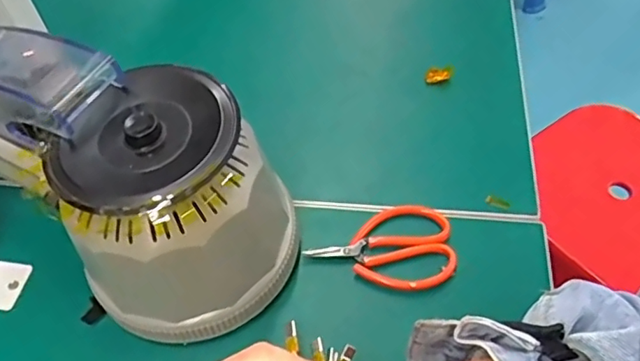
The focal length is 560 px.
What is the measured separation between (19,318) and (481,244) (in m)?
0.363

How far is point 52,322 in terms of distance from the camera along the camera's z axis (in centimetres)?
42.5

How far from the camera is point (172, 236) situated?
330mm

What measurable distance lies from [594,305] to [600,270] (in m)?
0.616

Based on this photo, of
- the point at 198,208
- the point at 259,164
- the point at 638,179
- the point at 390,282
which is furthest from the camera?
the point at 638,179

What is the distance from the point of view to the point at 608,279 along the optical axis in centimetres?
87.4

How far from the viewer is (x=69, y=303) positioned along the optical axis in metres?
0.432

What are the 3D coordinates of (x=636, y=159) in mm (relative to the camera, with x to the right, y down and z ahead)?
(451, -30, 795)

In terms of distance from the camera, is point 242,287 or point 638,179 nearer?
point 242,287

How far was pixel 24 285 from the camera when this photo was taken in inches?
17.53

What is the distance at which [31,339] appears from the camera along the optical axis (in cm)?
41.9

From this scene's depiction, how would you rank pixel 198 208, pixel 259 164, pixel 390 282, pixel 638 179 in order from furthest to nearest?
1. pixel 638 179
2. pixel 390 282
3. pixel 259 164
4. pixel 198 208

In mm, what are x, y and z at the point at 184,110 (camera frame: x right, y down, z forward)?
(-86, -44, 351)

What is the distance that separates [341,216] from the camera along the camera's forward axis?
470mm

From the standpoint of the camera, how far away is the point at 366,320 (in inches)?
16.73

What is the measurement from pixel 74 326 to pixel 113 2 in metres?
0.445

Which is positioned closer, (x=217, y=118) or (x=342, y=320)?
(x=217, y=118)

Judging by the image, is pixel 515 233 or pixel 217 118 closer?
pixel 217 118

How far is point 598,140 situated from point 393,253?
0.533 m

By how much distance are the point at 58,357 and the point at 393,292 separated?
25.1 centimetres

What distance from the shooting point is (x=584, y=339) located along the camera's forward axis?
1.024 ft

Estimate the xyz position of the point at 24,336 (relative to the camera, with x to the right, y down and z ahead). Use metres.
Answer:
(-0.224, 0.118, 0.421)

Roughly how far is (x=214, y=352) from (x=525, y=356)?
8.71 inches
